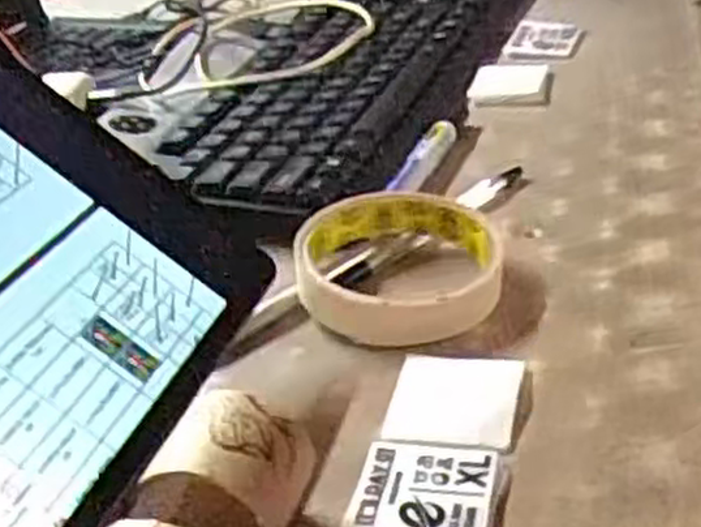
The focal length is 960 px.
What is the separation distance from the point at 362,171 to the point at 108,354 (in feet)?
0.740

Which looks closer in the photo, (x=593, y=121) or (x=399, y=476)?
(x=399, y=476)

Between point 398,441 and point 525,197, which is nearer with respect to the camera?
point 398,441

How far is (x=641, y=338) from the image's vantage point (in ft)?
1.204

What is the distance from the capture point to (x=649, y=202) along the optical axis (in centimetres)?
46.3

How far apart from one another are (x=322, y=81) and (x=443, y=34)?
0.387ft

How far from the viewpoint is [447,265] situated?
441 mm

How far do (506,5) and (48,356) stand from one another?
1.810ft

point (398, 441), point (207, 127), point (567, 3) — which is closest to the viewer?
point (398, 441)

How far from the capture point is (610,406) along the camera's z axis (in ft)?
1.089

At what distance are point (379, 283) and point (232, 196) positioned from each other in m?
0.092

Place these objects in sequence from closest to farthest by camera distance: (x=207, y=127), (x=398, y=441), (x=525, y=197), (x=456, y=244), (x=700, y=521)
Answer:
(x=700, y=521), (x=398, y=441), (x=456, y=244), (x=525, y=197), (x=207, y=127)

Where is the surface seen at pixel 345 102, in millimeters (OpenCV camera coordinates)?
(-3, -92, 554)

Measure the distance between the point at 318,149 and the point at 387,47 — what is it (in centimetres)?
15.6

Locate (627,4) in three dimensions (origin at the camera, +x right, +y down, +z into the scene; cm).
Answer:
(20.9, -19.5, 74.3)

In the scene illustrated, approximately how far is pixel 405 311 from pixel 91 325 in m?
0.129

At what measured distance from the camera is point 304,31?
0.672 metres

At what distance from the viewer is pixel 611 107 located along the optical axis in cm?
56.4

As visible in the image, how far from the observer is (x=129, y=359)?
11.54 inches

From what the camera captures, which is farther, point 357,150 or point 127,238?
point 357,150

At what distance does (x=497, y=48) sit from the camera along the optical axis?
678 millimetres

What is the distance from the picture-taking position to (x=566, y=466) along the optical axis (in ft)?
1.007

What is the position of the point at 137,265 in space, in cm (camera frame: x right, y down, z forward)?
(-7.3, 0.1, 32.4)
